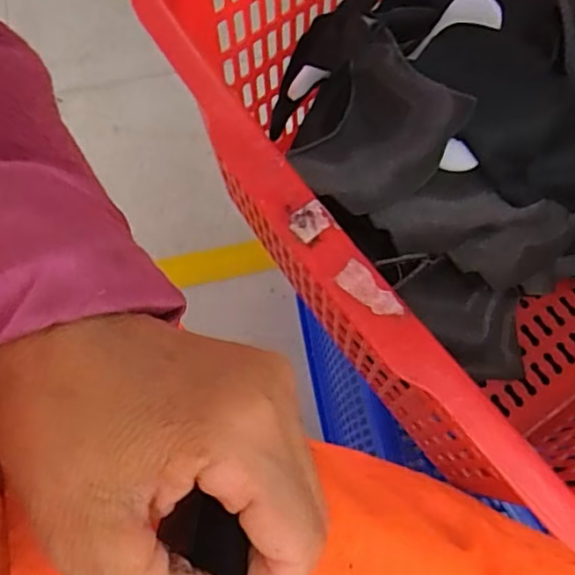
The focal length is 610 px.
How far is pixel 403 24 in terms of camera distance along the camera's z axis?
1.452 ft

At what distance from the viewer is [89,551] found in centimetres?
14.7

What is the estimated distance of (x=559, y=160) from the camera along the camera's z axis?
46.7 centimetres

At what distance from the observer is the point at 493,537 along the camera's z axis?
0.29 metres

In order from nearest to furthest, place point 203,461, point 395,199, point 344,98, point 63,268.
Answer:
1. point 203,461
2. point 63,268
3. point 395,199
4. point 344,98

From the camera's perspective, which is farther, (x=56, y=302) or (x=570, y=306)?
(x=570, y=306)

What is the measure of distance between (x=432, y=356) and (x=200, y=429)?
0.15 metres

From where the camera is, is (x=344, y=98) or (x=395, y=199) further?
(x=344, y=98)

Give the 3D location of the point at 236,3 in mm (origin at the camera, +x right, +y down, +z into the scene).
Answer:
(-33, -186, 397)

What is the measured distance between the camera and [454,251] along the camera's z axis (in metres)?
0.44

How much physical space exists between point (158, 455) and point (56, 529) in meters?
0.03

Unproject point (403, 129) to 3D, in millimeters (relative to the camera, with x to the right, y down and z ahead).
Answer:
(84, -114, 440)

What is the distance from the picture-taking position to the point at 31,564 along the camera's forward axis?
23.6 centimetres

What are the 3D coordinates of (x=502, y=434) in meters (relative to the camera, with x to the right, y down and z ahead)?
(0.092, 0.063, 0.259)

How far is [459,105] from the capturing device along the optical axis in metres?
0.42

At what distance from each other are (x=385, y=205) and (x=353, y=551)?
0.774 ft

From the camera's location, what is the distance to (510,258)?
45.6 centimetres

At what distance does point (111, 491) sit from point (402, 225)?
12.43 inches

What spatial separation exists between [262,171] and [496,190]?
224 mm

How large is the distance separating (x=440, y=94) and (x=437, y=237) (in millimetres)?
101

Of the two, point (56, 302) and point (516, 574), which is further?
point (516, 574)

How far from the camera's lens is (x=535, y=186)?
1.490 feet

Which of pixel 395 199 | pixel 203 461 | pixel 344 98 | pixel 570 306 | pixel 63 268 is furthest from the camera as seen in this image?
pixel 570 306
